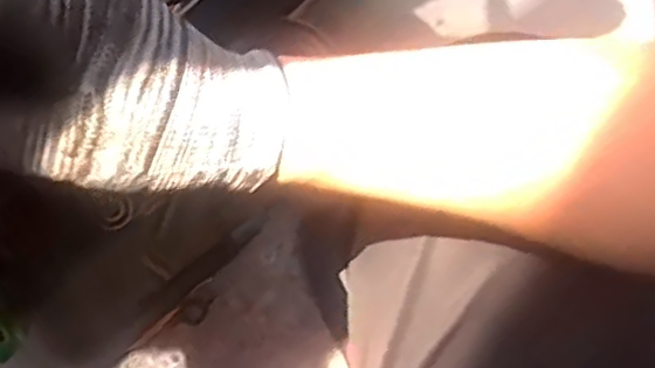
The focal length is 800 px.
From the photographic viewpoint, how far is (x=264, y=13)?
3.428ft

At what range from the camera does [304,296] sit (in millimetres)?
905

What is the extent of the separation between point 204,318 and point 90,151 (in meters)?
0.620

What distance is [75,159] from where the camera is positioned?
28.7 centimetres

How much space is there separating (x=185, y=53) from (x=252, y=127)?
4.3 cm

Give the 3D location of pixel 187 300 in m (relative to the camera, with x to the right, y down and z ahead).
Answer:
(-0.156, 0.128, 0.888)

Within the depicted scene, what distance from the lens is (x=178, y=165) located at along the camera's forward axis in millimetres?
307

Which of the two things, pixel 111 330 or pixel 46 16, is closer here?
pixel 46 16

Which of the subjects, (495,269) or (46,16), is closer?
(46,16)

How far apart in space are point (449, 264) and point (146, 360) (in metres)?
0.517

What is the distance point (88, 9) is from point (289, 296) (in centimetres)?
65.9

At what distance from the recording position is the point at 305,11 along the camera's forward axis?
1.036 metres

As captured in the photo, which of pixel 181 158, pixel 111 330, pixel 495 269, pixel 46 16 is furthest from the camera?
pixel 111 330

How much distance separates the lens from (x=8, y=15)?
0.865ft

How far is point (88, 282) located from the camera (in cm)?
85.3

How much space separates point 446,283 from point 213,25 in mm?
692

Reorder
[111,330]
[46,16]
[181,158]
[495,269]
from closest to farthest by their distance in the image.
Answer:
[46,16] → [181,158] → [495,269] → [111,330]

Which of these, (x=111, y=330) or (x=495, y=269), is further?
(x=111, y=330)

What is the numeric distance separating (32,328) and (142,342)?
118 mm

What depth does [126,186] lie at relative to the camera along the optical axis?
11.87 inches

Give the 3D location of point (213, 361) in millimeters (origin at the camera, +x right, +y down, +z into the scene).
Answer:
(-125, 190, 878)

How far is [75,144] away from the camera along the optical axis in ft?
0.932

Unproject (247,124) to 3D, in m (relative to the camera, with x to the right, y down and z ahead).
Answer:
(-0.033, -0.024, 0.322)
